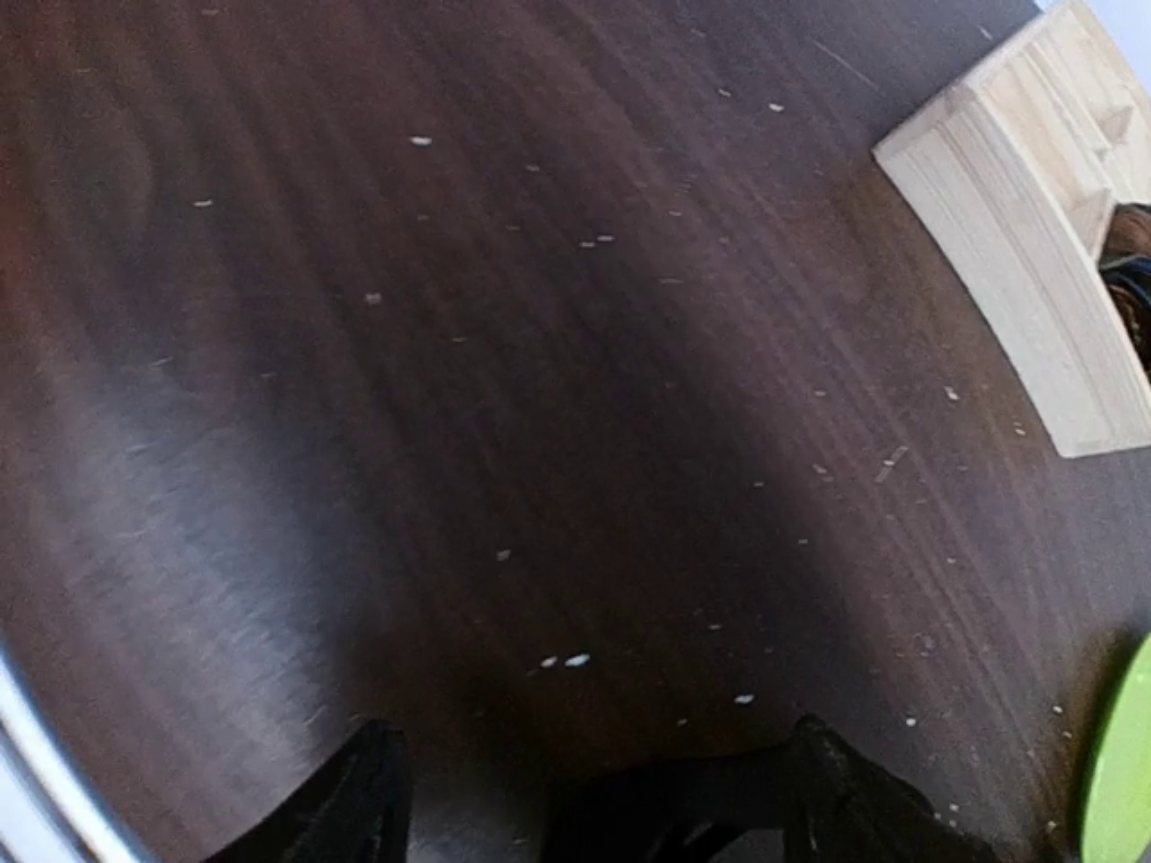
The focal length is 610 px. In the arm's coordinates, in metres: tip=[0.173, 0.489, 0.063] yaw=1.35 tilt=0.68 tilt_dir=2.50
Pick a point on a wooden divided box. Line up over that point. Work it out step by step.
Wooden divided box: pixel (1017, 162)
Going straight down, the gripper lands at: (531, 693)
Offset right in the image ≈ 0.154 m
Offset up in the image ≈ 0.153 m
Image right, in the arm's axes = (cos(yaw), sin(yaw)) = (cos(1.35), sin(1.35)) = (0.219, 0.976)
Image up, in the arm's axes = (-sin(yaw), cos(yaw)) = (-0.976, 0.219)
Move = offset right × image right + offset up × image up = 0.154 × (0.219, 0.976) + 0.153 × (-0.976, 0.219) = (-0.116, 0.184) m
Target = tip + move = (0.173, 0.489) + (-0.116, 0.184) = (0.057, 0.673) m
Distance to move = √((-0.116)² + 0.184²) = 0.218 m
Lined up already (within 0.02 m)? 0.218 ≥ 0.02, so no
